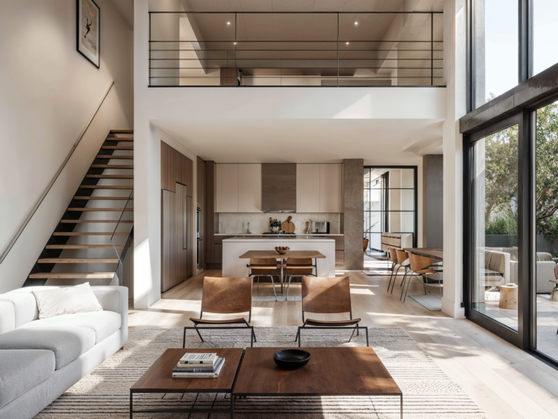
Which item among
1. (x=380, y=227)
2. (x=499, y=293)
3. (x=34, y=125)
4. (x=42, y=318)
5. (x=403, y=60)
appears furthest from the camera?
(x=380, y=227)

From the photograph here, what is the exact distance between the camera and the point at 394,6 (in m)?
7.63

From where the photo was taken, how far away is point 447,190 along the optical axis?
17.9ft

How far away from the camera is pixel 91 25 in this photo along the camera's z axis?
6945 mm

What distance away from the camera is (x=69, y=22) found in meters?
6.25

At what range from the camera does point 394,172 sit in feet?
34.9

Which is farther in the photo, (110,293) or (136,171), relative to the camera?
(136,171)

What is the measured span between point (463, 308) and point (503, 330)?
98 cm

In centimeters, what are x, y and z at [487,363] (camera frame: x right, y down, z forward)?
(183, 135, 359)

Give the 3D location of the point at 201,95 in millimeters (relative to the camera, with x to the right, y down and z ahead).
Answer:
(-1062, -1569, 5626)

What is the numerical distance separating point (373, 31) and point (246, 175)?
174 inches

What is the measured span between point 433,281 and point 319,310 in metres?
4.60

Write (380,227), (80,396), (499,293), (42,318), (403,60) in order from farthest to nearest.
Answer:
(380,227)
(403,60)
(499,293)
(42,318)
(80,396)

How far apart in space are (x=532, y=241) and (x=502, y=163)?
3.25 feet

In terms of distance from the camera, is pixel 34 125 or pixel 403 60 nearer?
pixel 34 125

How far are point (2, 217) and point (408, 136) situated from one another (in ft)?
19.5

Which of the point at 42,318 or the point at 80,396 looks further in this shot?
the point at 42,318

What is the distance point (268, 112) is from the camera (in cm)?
562

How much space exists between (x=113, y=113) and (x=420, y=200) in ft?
24.3

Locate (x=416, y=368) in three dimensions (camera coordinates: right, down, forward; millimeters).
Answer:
(1170, 1345, 3467)

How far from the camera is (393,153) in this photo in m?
8.96

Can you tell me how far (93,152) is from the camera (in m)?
7.12

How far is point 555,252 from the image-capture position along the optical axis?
357 centimetres
